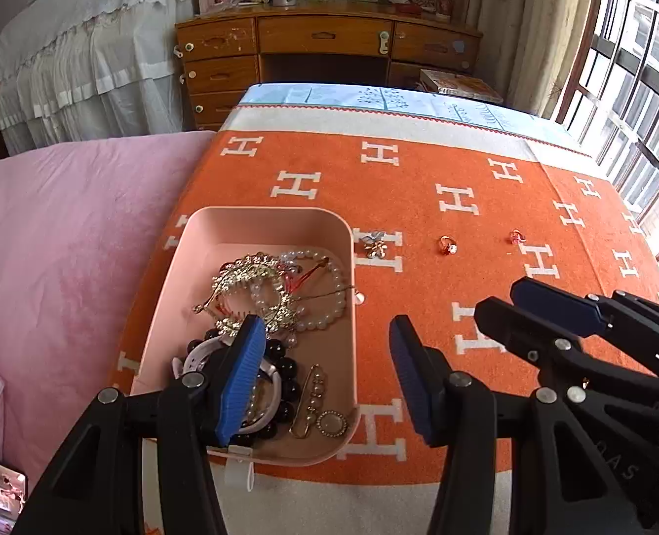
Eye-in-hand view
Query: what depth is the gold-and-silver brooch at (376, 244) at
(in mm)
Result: approximately 257 mm
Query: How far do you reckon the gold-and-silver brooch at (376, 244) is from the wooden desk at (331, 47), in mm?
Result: approximately 1006 mm
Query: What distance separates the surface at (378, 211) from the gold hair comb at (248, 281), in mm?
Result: approximately 144 mm
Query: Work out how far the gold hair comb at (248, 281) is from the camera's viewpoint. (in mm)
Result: approximately 229 mm
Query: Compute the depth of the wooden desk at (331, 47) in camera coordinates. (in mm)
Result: approximately 894 mm
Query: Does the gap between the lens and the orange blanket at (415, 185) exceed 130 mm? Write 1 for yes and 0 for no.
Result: 1
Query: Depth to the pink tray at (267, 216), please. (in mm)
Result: approximately 234 mm
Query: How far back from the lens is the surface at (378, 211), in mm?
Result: approximately 292 mm
